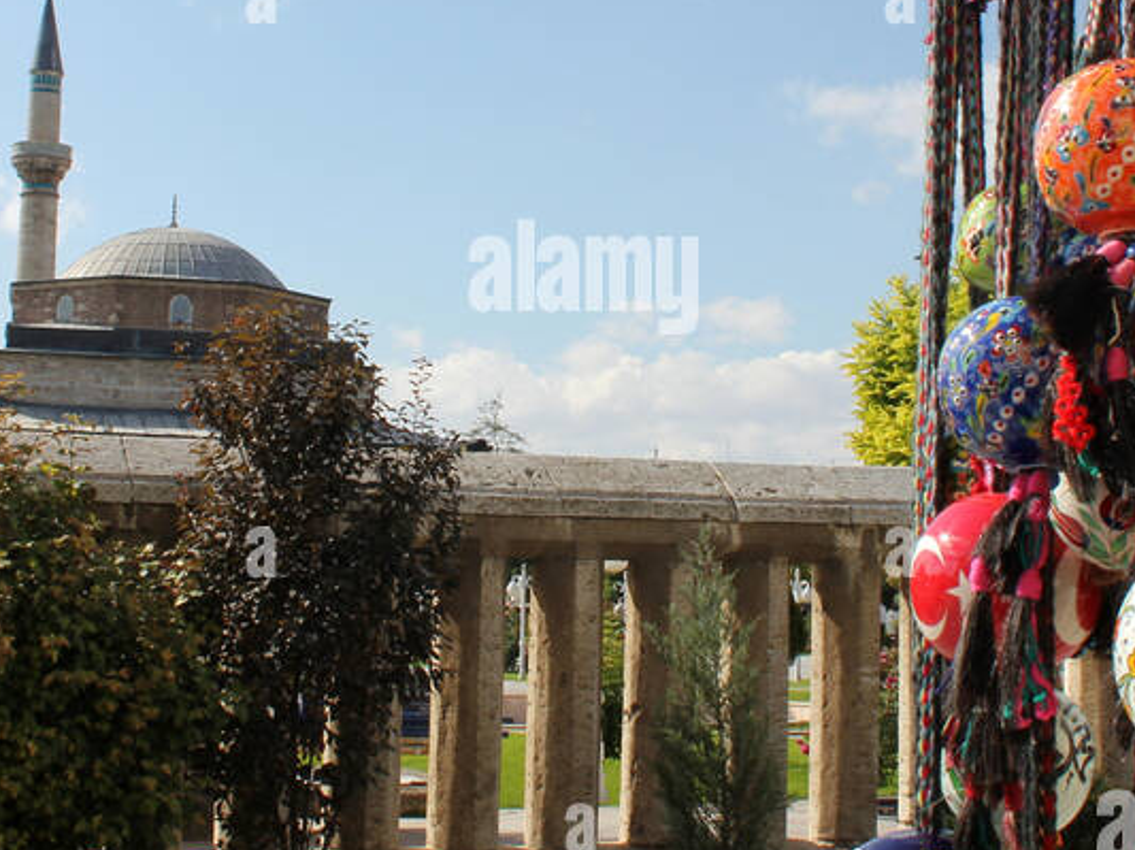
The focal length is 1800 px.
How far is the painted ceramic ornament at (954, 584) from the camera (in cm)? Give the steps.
Edges: (983, 490), (929, 648)
Actual span ≈ 21.0 cm
Span in the image = √((983 − 929)² + (648 − 490)²) = 167 px
Depth = focal length × actual span / span in the image = 1800 × 21.0 / 167 = 226.3 cm
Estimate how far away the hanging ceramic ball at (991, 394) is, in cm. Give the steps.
Edges: (1008, 296), (1009, 471)
Actual span ≈ 20.1 cm
Span in the image = √((1009 − 1008)² + (471 − 296)²) = 175 px
Depth = focal length × actual span / span in the image = 1800 × 20.1 / 175 = 206.7 cm
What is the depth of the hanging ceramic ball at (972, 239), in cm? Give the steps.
Edges: (981, 190), (978, 304)
Actual span ≈ 16.2 cm
Span in the image = √((981 − 978)² + (304 − 190)²) = 114 px
Depth = focal length × actual span / span in the image = 1800 × 16.2 / 114 = 255.8 cm
